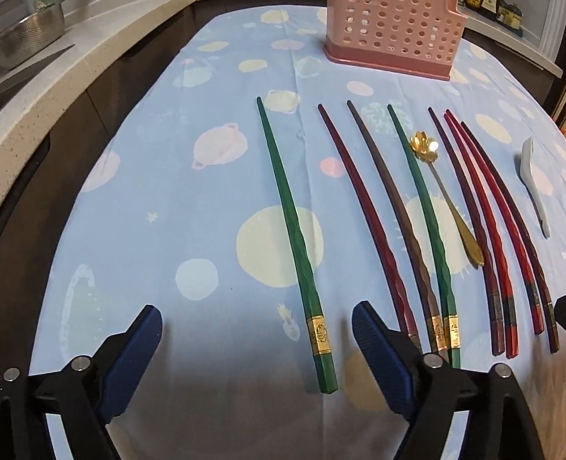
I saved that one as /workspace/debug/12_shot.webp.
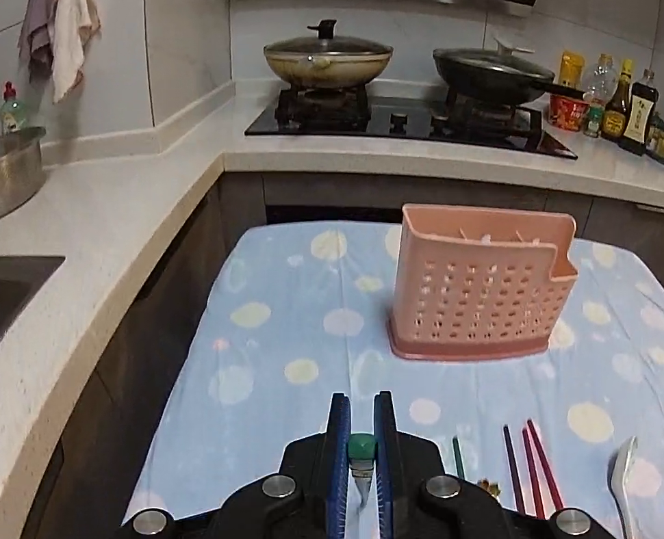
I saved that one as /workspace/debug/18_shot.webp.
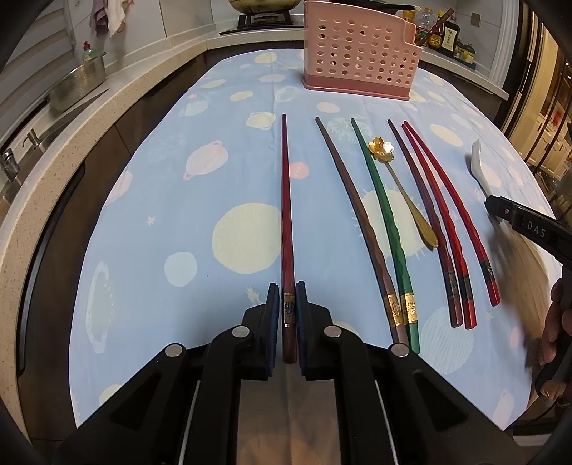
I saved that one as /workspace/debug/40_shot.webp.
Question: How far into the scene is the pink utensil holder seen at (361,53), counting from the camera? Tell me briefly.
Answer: Looks like 0.22 meters.

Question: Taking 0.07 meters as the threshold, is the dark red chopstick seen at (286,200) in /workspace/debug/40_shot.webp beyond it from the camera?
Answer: yes

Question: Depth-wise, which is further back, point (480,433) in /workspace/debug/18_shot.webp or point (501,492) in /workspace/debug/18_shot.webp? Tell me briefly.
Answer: Point (480,433) in /workspace/debug/18_shot.webp is further away.

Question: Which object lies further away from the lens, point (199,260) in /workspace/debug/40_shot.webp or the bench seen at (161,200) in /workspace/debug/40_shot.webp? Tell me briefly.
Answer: The farther one is the bench seen at (161,200) in /workspace/debug/40_shot.webp.

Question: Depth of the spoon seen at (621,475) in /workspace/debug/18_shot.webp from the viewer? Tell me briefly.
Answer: Around 0.29 meters.

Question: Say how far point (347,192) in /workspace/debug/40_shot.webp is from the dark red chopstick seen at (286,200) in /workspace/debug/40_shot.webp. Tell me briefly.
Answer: The distance is about 0.05 meters.

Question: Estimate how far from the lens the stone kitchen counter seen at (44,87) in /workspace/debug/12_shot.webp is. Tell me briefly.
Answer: I'd estimate 0.19 meters.

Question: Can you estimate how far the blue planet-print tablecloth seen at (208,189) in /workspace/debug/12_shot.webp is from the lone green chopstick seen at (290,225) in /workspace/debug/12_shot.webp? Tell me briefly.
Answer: Somewhere around 0.06 meters.

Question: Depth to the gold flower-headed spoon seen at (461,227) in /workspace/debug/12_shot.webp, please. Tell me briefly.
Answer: Approximately 0.17 meters.

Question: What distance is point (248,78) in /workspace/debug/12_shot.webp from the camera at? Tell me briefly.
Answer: The depth is 0.26 meters.

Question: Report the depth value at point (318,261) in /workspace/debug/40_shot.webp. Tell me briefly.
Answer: Roughly 0.14 meters from the viewpoint.

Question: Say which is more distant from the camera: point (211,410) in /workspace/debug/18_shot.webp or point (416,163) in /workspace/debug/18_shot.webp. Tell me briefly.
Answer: Point (416,163) in /workspace/debug/18_shot.webp lies farther out.

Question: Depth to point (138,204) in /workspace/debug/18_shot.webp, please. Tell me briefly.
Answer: Estimated at 0.59 meters.

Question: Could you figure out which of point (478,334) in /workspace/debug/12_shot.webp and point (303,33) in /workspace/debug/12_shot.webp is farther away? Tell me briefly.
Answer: That's point (303,33) in /workspace/debug/12_shot.webp.

